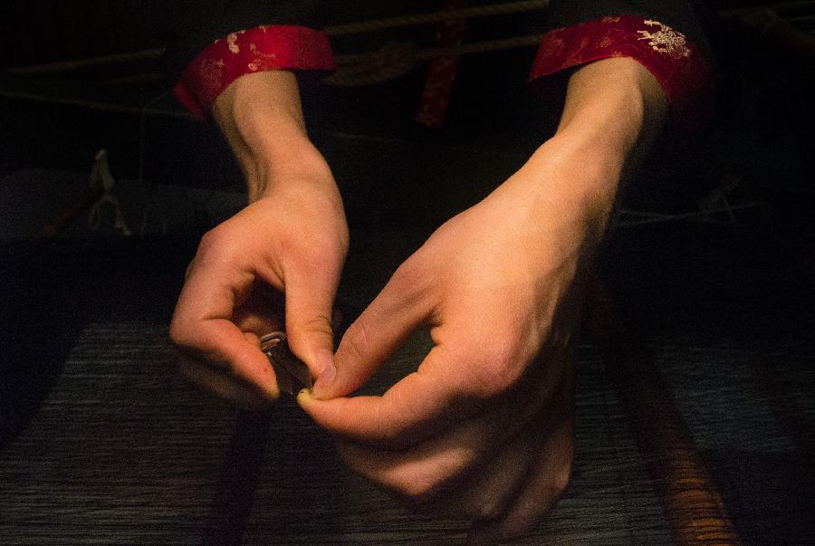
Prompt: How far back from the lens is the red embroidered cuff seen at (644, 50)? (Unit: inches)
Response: Approximately 16.9 inches.

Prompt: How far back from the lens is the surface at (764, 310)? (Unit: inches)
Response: Approximately 18.7 inches.

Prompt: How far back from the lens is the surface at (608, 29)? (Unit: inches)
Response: Approximately 17.2 inches.

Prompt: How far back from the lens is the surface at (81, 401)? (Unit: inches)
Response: Approximately 15.6 inches.

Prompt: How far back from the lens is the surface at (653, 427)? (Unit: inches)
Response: Approximately 14.6 inches.

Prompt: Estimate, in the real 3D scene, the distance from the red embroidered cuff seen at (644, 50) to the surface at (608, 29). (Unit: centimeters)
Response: Estimated: 2.5 centimeters.

